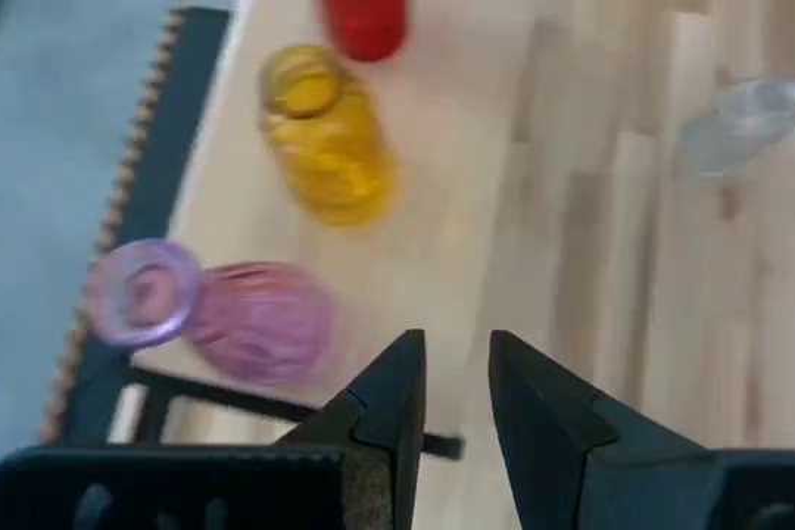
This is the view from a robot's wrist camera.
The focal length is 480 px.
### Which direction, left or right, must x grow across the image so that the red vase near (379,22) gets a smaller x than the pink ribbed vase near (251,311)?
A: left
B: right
A

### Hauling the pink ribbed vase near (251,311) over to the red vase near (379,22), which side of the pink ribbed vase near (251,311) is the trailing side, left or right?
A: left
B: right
A

